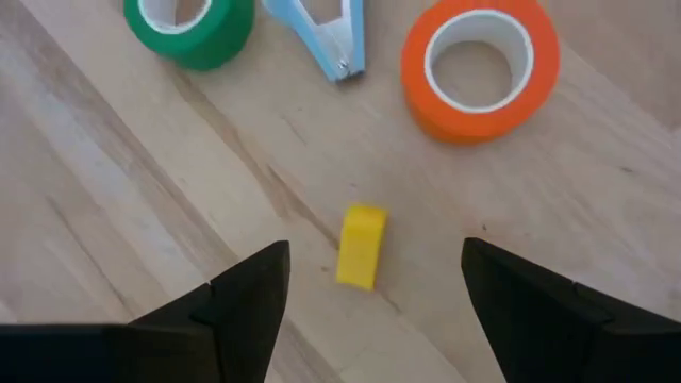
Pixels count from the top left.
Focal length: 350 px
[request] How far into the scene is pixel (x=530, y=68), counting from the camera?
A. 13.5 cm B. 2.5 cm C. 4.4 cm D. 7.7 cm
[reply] A
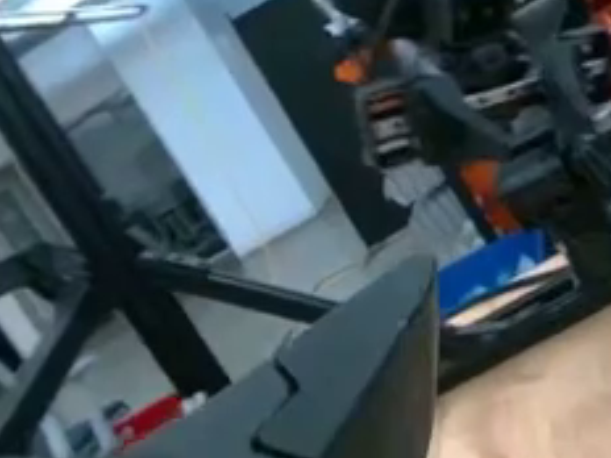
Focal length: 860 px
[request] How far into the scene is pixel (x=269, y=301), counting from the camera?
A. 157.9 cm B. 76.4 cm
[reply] B
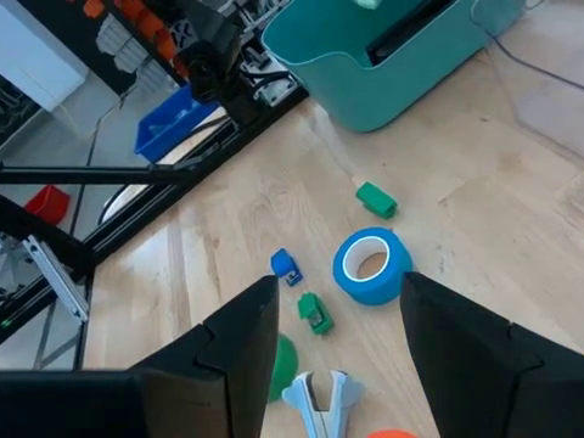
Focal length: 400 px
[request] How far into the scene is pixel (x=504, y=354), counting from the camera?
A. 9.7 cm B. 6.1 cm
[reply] B
